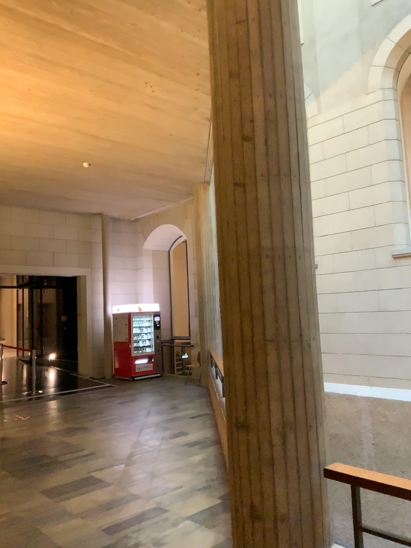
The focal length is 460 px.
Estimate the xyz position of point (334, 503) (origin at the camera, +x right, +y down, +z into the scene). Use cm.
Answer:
(71, 129, 250)

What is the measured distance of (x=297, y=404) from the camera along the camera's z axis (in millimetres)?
2283

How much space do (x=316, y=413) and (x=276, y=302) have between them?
598mm

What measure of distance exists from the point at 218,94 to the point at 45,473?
168 inches

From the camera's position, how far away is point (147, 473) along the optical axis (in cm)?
473

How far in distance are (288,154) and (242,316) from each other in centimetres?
90

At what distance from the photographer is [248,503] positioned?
2293mm

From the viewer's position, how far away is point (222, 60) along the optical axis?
256 cm

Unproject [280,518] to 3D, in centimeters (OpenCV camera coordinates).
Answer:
(37, 121, 221)

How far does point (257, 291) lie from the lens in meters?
2.34

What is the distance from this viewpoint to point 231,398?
241 centimetres

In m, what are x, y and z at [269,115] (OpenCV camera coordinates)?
(0.34, -0.81, 2.41)

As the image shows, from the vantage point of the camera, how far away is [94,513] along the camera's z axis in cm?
391

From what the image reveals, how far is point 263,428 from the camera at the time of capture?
2266 mm

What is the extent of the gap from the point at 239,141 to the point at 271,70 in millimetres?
418

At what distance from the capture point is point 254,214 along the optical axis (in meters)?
2.37

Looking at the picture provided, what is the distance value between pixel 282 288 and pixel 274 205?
43cm
